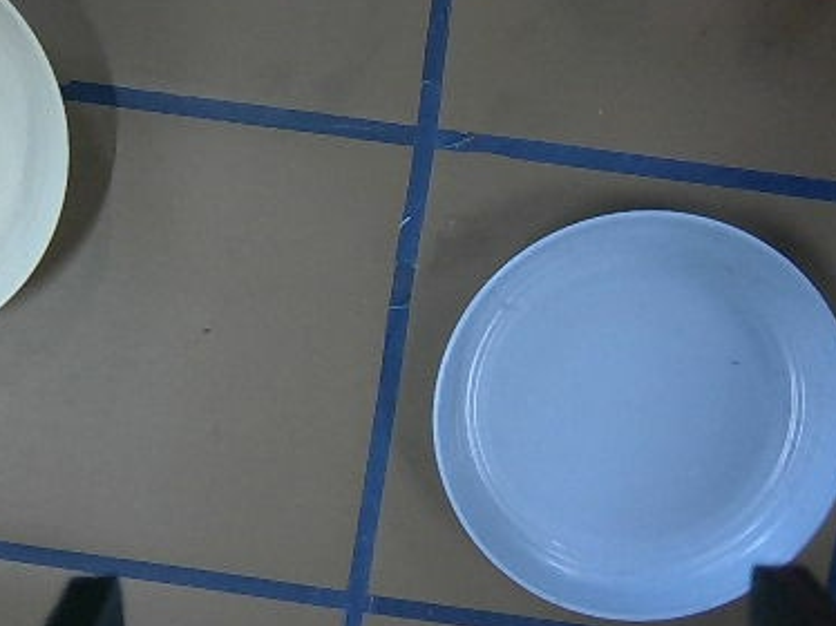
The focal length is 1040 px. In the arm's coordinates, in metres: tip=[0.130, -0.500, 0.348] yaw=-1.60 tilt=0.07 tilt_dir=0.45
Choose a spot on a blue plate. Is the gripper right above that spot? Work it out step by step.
Blue plate: pixel (644, 405)
Going straight down, the gripper lands at: (402, 299)
Gap right in the picture: about 0.120 m
Gap up in the picture: about -0.056 m
Picture right, in the arm's axes = (cos(yaw), sin(yaw)) = (cos(-1.60), sin(-1.60)) = (-0.029, -1.000)
Picture up, in the arm's axes = (-sin(yaw), cos(yaw)) = (1.000, -0.029)
Move = gap right * picture right + gap up * picture up = 0.120 * (-0.029, -1.000) + (-0.056) * (1.000, -0.029) = (-0.059, -0.118) m
Target = tip + move = (0.130, -0.500) + (-0.059, -0.118) = (0.071, -0.618) m
Distance to move = sqrt((-0.059)^2 + (-0.118)^2) = 0.132 m
Lined up (within 0.02 m)? 0.132 >= 0.02, so no
